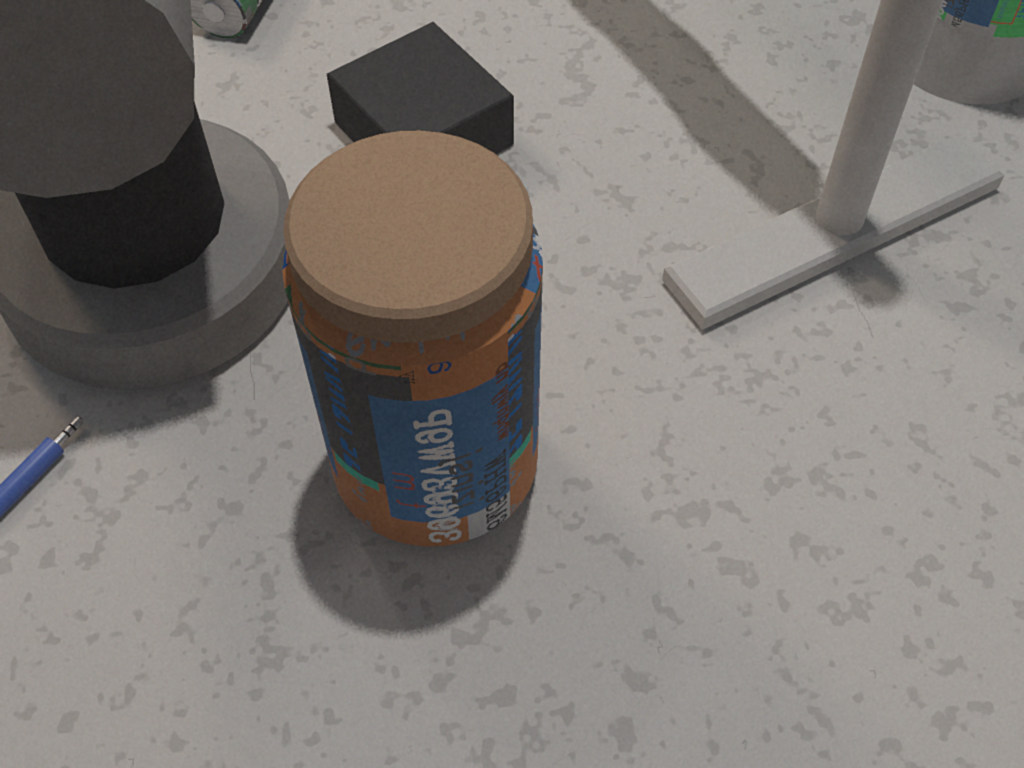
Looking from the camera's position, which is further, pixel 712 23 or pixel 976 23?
pixel 712 23

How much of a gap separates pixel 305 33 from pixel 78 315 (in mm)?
215

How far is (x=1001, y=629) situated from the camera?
1.392 feet

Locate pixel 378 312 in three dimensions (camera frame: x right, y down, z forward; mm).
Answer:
(-36, -20, 328)

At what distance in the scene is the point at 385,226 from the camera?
344 mm

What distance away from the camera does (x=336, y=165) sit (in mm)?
357

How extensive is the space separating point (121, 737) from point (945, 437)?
322 millimetres

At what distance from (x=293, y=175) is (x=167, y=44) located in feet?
0.616

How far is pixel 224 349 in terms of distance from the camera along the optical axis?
47.9 cm

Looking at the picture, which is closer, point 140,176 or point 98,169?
point 98,169

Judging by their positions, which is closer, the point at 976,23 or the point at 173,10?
the point at 173,10

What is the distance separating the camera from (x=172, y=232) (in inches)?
17.93

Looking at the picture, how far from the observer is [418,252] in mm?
339

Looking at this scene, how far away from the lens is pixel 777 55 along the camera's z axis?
0.591 meters

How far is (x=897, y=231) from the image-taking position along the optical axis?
20.45 inches

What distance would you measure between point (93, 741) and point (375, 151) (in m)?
0.218

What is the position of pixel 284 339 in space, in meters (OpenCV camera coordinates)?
(-0.094, -0.018, 0.496)
